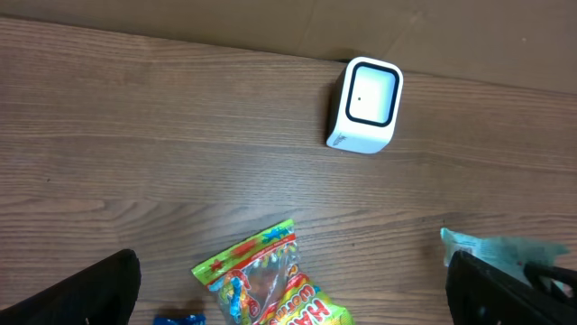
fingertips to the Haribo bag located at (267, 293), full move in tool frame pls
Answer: Shift 0.027 m to the left, 0.230 m down and 0.182 m forward.
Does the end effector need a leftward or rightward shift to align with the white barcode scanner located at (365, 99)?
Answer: Right, as far as I can tell.
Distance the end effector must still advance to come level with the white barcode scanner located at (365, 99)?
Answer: Roughly 0.345 m ahead of the tips.
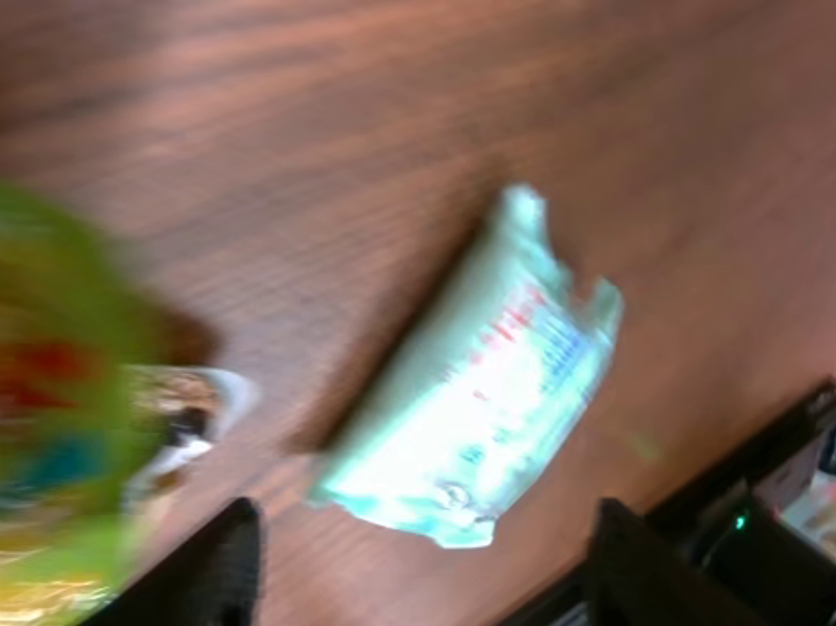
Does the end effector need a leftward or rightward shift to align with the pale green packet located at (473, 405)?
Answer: Right, as far as I can tell.
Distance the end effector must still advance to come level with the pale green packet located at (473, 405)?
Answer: Roughly 0.089 m ahead of the tips.
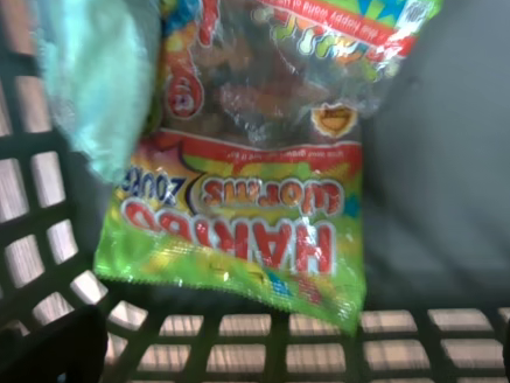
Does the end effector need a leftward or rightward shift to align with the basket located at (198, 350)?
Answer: Left, as far as I can tell.
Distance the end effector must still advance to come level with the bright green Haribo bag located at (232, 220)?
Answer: Roughly 0.087 m ahead of the tips.
